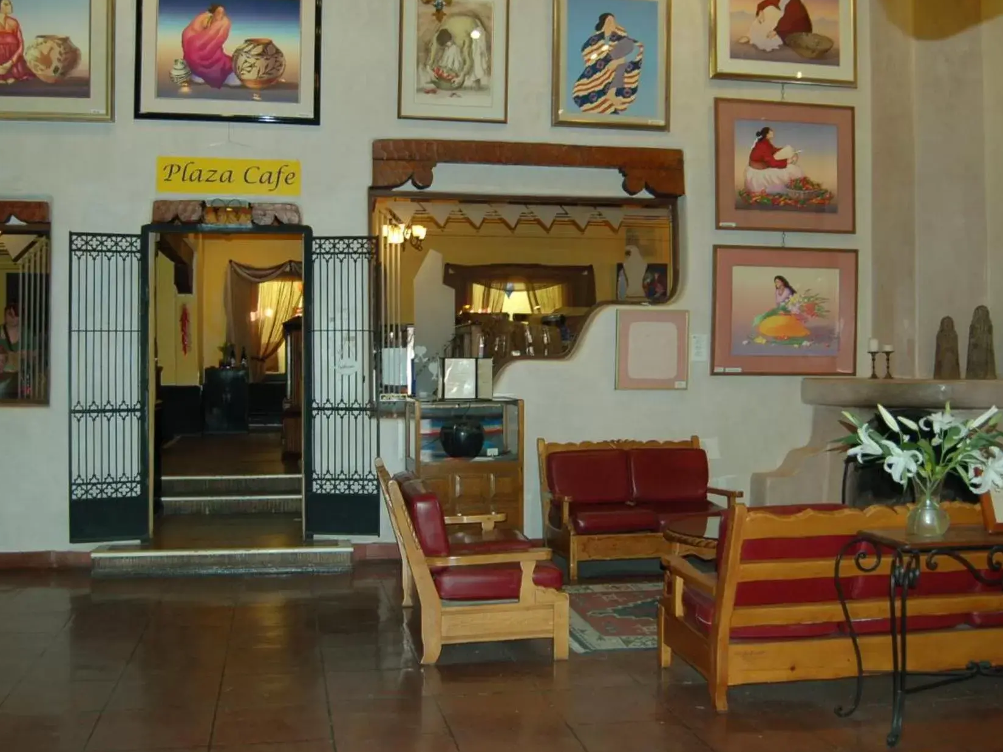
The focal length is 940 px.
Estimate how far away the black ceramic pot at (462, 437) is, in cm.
727.0
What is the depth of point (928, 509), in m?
4.242
